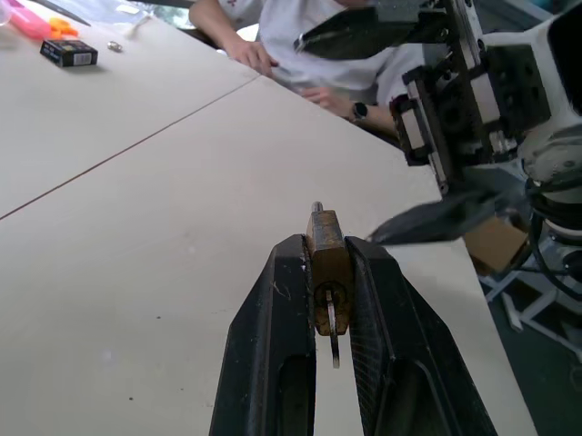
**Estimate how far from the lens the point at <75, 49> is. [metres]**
Around 0.368 metres.

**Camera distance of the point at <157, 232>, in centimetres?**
Around 24.7 centimetres.

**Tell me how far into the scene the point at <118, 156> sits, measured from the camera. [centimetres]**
Around 29.1 centimetres.

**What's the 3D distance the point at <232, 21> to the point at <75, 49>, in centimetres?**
Around 60.5 centimetres.

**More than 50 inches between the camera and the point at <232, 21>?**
No.

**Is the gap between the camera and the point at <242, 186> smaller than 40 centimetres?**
Yes.

